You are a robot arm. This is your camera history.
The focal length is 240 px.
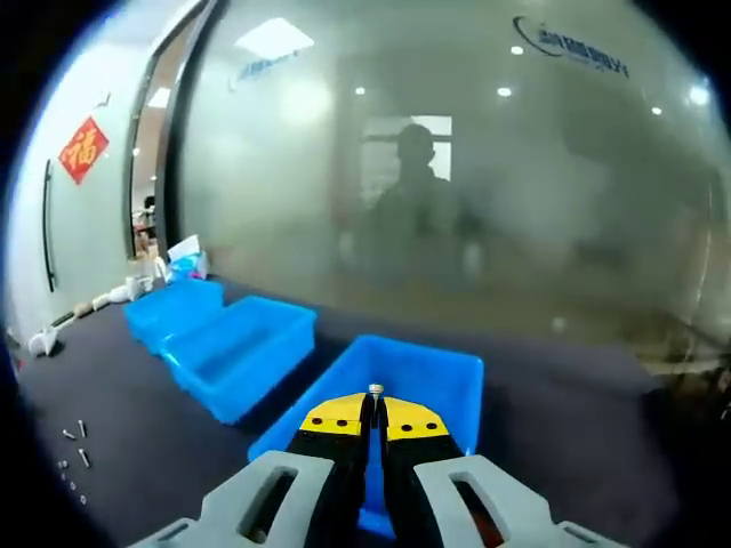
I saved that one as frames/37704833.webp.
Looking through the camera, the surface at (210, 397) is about 143 millimeters away.
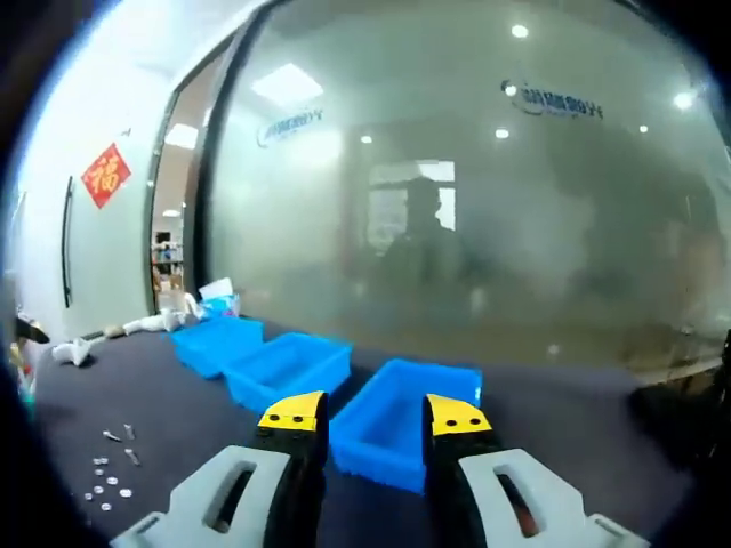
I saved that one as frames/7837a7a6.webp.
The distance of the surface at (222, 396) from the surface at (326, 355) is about 175 millimeters.
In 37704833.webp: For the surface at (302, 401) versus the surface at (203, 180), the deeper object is the surface at (203, 180).
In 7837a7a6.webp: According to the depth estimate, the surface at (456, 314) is 428 millimeters from the camera.
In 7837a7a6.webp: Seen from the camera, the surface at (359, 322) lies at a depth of 509 millimeters.
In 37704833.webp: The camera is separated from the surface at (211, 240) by 536 millimeters.
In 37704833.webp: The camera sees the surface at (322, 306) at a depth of 414 millimeters.
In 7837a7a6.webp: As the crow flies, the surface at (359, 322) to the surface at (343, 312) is 42 millimeters.
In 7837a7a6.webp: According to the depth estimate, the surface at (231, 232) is 643 millimeters from the camera.
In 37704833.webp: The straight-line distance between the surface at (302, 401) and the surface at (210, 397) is 82 millimeters.
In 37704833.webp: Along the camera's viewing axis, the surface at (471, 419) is 137 millimeters out.
